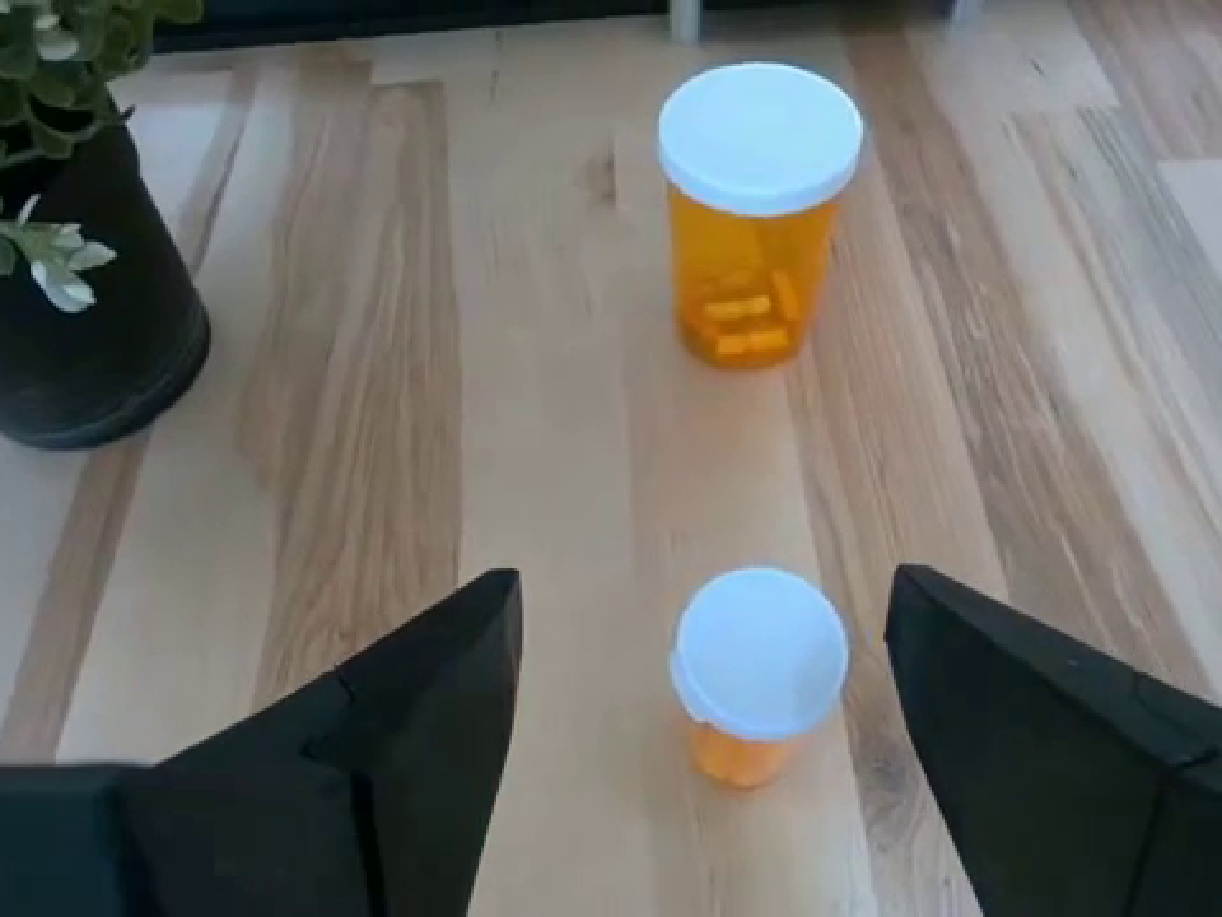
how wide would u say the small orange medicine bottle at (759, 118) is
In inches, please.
1.5
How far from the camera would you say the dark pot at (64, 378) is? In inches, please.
8.0
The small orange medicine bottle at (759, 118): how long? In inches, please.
3.0
